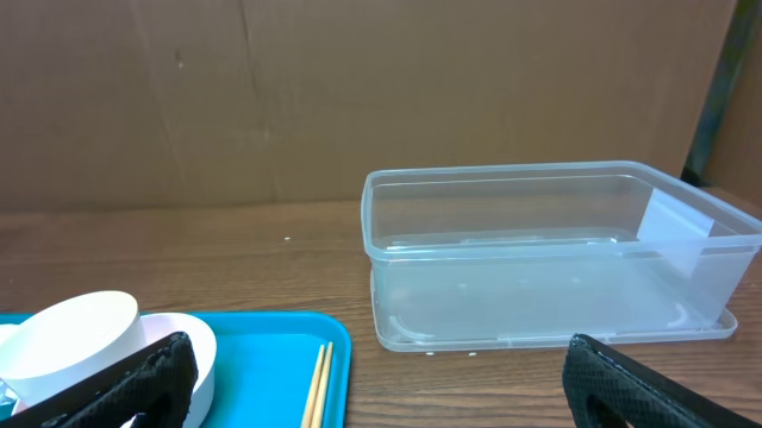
**how far left or right do the fingers have to go to be in line with the white cup at (77,337)**
Left by 19.0 cm.

**What depth would a depth sensor at the camera report for the white cup at (77,337)?**
24.1 cm.

